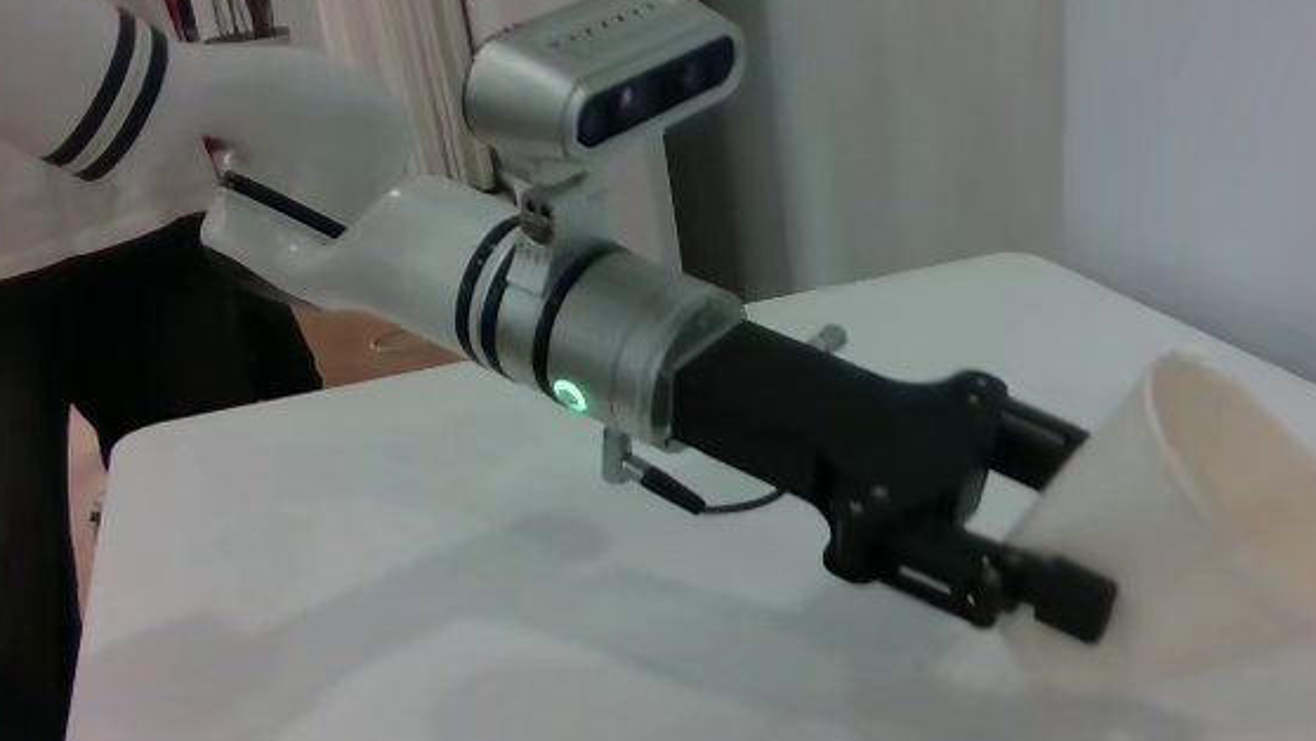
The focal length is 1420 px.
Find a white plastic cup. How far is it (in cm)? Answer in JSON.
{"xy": [1229, 546], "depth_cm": 37.6}
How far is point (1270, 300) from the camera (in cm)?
84.0
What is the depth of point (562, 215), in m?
0.444
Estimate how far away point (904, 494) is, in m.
0.420
